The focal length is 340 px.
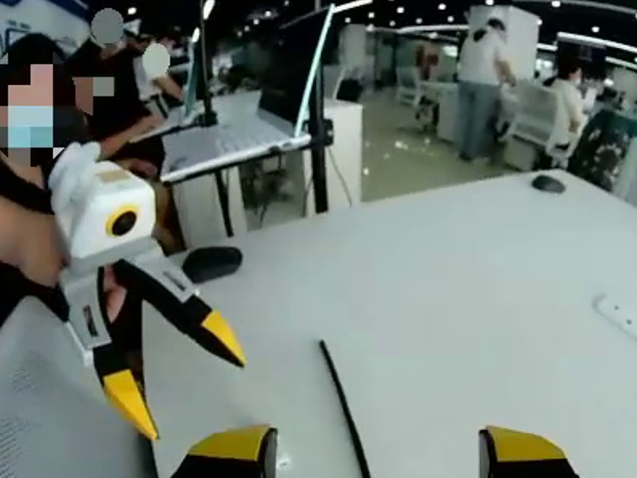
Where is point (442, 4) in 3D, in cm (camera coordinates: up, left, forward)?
(377.5, -176.2, 415.7)

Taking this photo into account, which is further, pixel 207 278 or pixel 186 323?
pixel 207 278

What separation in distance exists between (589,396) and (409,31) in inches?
222.55

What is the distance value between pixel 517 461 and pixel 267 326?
1.157ft

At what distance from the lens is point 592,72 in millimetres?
2392

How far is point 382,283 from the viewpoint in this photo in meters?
0.456

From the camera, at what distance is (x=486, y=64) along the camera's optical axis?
2.678m

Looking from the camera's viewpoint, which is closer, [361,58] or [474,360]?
[474,360]

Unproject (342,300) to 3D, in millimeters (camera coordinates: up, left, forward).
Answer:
(-79, -30, 431)

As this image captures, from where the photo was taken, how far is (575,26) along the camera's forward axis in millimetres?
2992

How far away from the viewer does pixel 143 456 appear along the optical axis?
0.257 meters

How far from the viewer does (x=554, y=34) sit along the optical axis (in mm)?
3261

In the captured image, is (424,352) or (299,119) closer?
(424,352)

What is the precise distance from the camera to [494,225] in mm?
587

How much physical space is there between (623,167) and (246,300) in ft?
3.587

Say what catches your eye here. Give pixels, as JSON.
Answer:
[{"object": "cable", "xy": [353, 430]}]

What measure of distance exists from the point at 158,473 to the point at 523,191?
90.5 centimetres

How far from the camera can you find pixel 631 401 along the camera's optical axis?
22.1 centimetres
